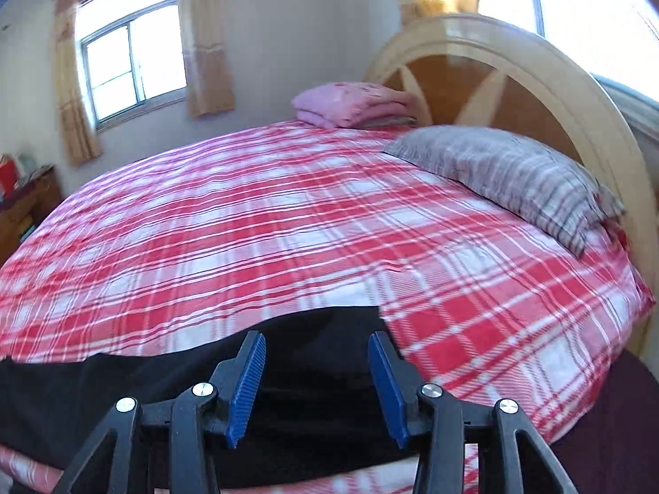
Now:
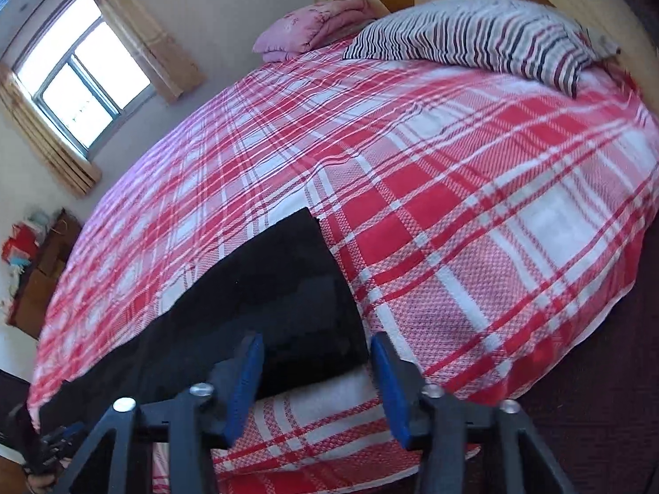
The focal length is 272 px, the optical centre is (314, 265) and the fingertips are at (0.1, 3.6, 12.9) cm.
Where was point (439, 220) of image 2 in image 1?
[490, 350]
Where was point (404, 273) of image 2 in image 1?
[463, 384]
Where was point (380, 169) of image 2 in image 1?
[438, 291]
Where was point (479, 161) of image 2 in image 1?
[516, 309]
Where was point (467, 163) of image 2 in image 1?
[507, 308]
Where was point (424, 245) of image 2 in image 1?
[478, 366]
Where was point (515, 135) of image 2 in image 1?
[540, 293]
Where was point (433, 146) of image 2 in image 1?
[479, 284]
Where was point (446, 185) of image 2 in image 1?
[493, 323]
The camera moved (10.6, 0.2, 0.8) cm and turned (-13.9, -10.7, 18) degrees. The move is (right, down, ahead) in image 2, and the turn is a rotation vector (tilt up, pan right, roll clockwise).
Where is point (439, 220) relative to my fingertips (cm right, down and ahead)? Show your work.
Match in image 1: (490, 350)
Lens distortion: too large to triangulate
Estimated depth ≈ 14.6 cm
Right of the camera ≈ 7.3 cm
Down from the camera ≈ -2.7 cm
From the fingertips = (right, down, depth) − fingertips = (7.3, -2.7, 14.6) − (0.1, 3.6, 12.9) = (7.2, -6.3, 1.7) cm
Between the fingers? no
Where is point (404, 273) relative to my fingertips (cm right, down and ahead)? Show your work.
Match in image 1: (463, 384)
Lens distortion: too large to triangulate
Estimated depth ≈ 14.3 cm
Right of the camera ≈ 4.9 cm
Down from the camera ≈ 0.4 cm
From the fingertips = (right, down, depth) − fingertips = (4.9, 0.4, 14.3) − (0.1, 3.6, 12.9) = (4.8, -3.2, 1.4) cm
Between the fingers? no
